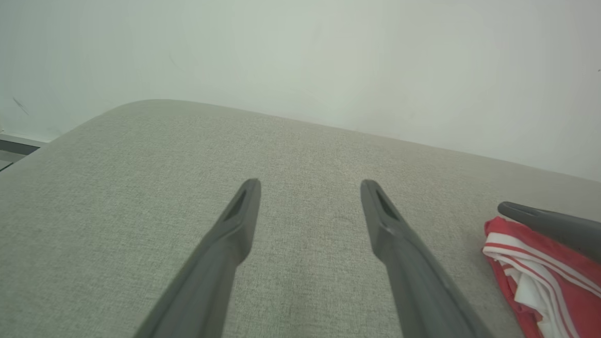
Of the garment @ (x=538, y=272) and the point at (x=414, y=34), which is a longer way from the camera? the point at (x=414, y=34)
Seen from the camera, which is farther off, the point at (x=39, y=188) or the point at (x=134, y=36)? the point at (x=134, y=36)
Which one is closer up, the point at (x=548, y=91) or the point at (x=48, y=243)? the point at (x=48, y=243)
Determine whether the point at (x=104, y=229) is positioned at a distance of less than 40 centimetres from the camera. yep
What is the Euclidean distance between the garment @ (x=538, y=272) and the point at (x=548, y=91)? 60.1 centimetres
